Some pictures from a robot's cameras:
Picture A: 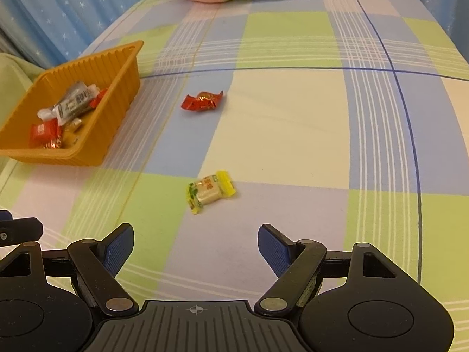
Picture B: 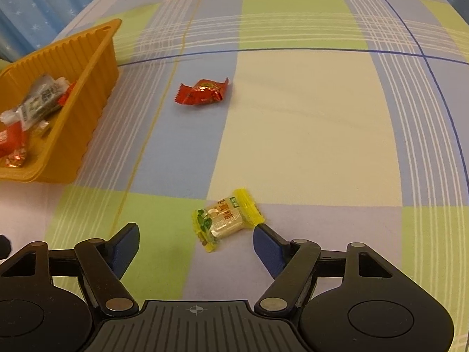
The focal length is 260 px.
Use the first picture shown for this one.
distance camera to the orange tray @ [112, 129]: 13.4 in
